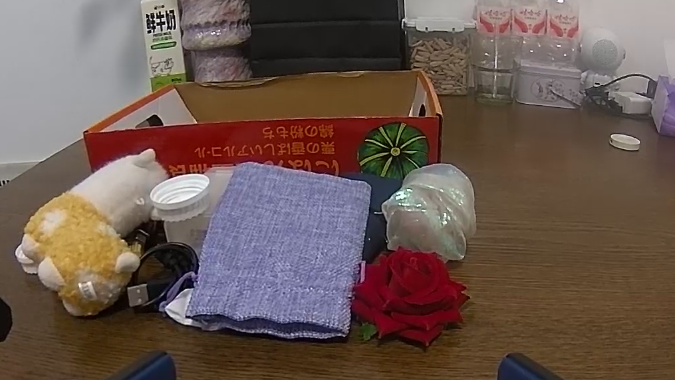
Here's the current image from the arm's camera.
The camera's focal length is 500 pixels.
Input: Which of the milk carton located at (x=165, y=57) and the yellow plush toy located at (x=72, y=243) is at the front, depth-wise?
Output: Pretty sure it's the yellow plush toy.
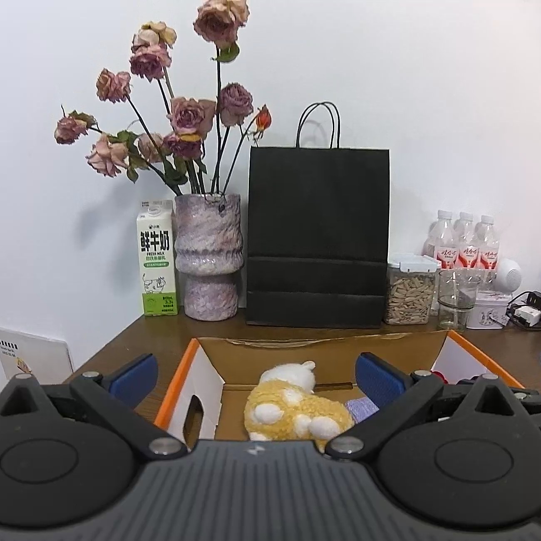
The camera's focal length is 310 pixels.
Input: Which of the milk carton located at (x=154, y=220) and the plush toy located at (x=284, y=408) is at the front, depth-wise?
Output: Pretty sure it's the plush toy.
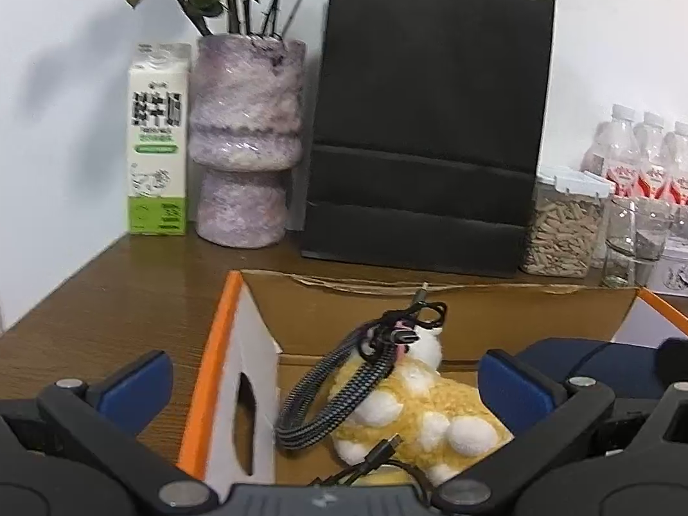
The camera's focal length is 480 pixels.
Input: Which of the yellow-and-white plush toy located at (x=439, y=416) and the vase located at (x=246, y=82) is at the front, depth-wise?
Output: Pretty sure it's the yellow-and-white plush toy.
